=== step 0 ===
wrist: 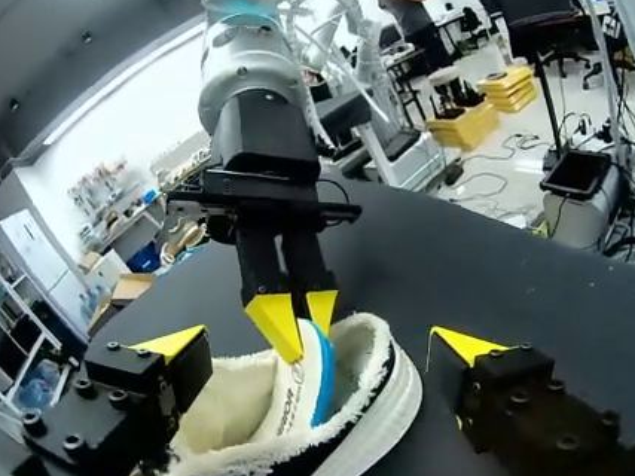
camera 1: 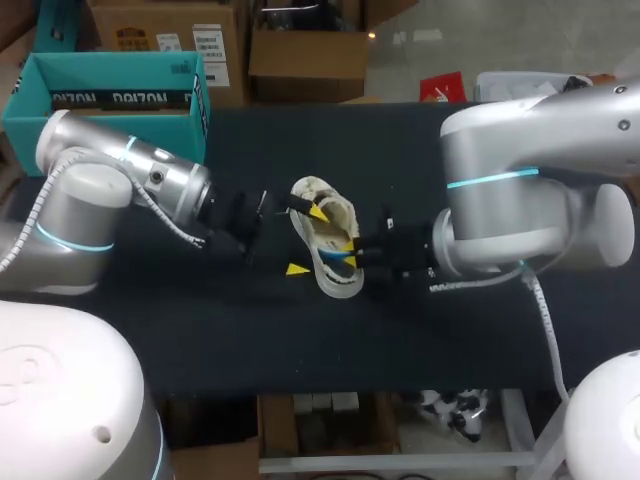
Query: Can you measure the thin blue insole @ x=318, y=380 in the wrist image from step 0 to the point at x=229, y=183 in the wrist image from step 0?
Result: 120 mm.
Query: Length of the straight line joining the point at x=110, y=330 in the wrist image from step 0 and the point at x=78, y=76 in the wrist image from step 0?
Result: 4625 mm.
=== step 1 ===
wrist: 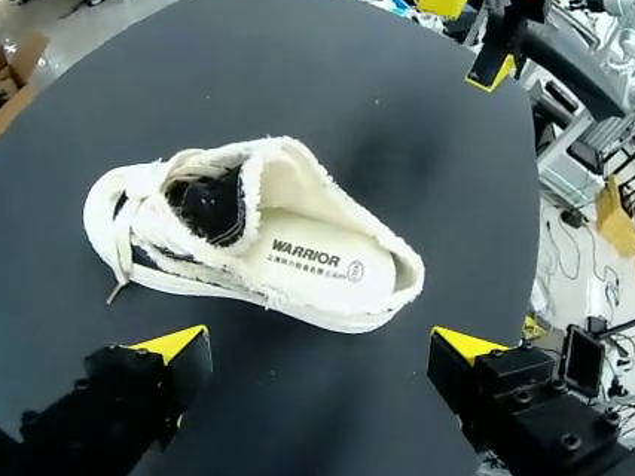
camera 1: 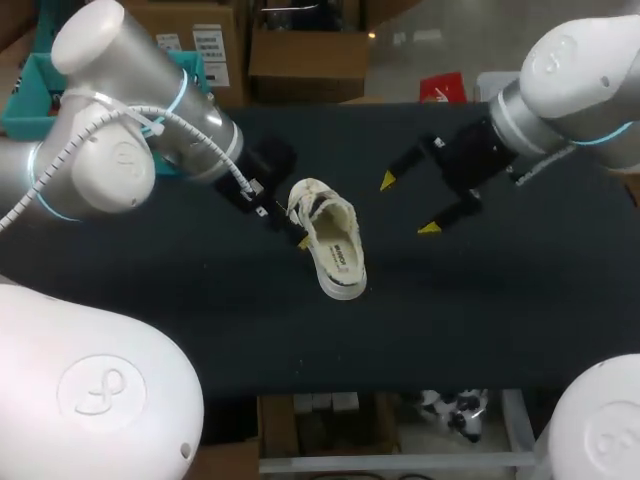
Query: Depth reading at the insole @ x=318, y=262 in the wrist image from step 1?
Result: 226 mm.
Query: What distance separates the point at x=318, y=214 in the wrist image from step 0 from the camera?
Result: 207 mm.
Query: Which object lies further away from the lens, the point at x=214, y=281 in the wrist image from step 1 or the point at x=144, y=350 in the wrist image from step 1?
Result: The point at x=214, y=281 in the wrist image from step 1.
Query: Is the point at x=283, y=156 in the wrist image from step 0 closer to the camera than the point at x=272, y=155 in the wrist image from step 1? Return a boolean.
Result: False
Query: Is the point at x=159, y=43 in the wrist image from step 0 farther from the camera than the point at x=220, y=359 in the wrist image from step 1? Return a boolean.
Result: True
